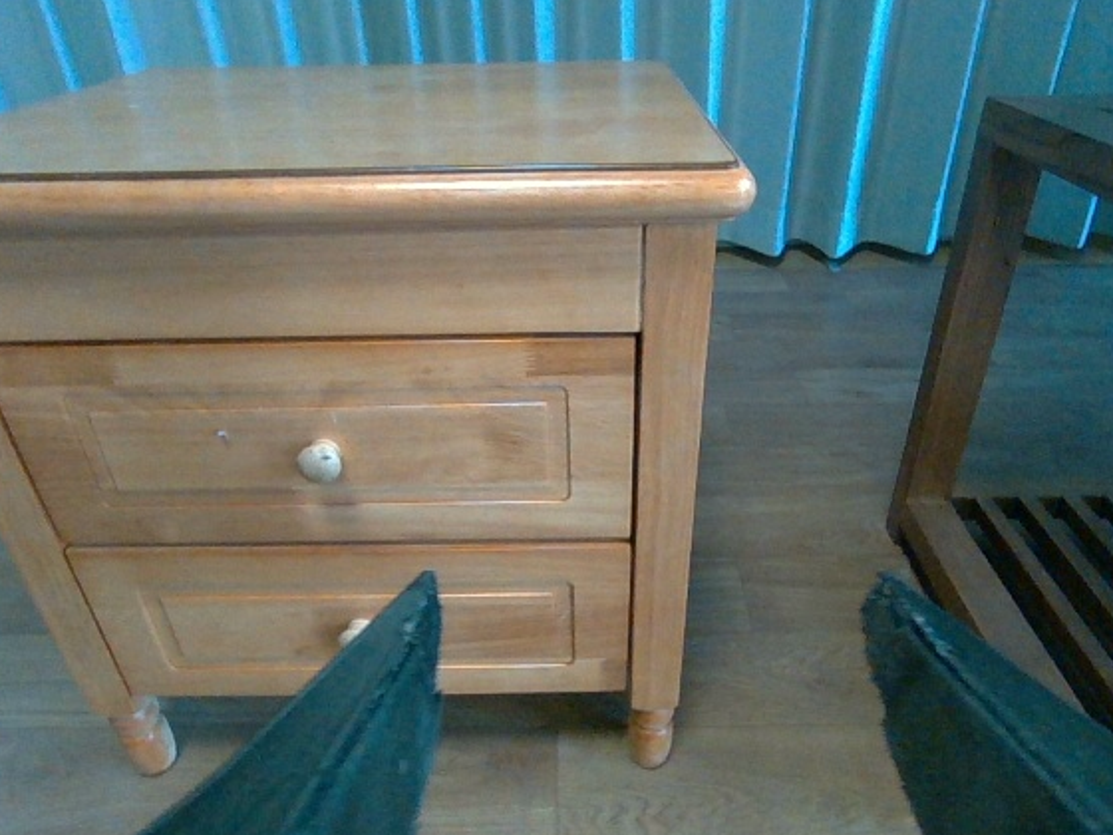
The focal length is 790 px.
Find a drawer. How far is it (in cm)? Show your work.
Position in the image: (462, 438)
Edges: (18, 446), (632, 437)
Size in the image = sqrt((632 - 18)^2 + (446 - 437)^2) = 614 px
Actual size: about 37.0 cm
Depth = focal length * actual size / size in the image = 790 * 37.0 / 614 = 47.6 cm
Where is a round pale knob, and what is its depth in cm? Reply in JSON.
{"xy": [320, 462], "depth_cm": 45.9}
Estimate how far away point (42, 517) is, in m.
0.499
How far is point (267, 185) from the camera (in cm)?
38.3
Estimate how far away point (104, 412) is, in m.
0.461
